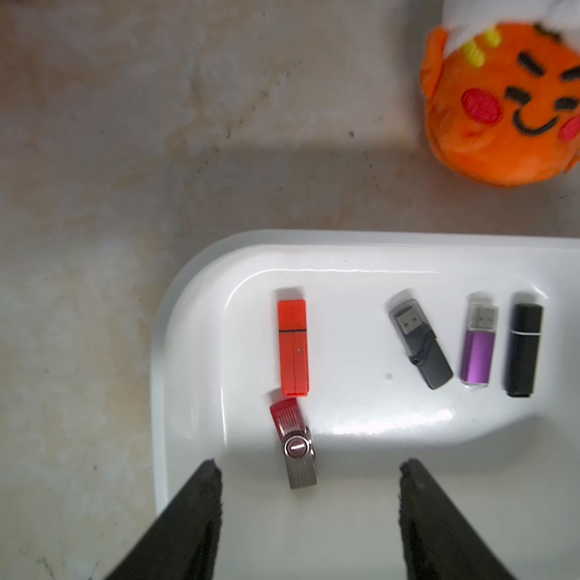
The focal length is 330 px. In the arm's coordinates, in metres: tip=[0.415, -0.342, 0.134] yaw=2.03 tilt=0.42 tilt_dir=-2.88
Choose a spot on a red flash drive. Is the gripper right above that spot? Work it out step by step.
Red flash drive: pixel (290, 309)
Going straight down, the gripper lands at: (306, 366)
Error right in the picture ≈ -0.010 m
Error up in the picture ≈ 0.034 m
Picture right, in the arm's axes = (cos(yaw), sin(yaw)) = (cos(2.03), sin(2.03)) = (-0.443, 0.896)
Picture up, in the arm's axes = (-sin(yaw), cos(yaw)) = (-0.896, -0.443)
Move = error right × picture right + error up × picture up = -0.010 × (-0.443, 0.896) + 0.034 × (-0.896, -0.443) = (-0.026, -0.024) m
Goal = tip + move = (0.415, -0.342) + (-0.026, -0.024) = (0.389, -0.366) m
Length of the move = √((-0.026)² + (-0.024)²) = 0.035 m
Lined up (within 0.02 m)? 0.035 ≥ 0.02, so no
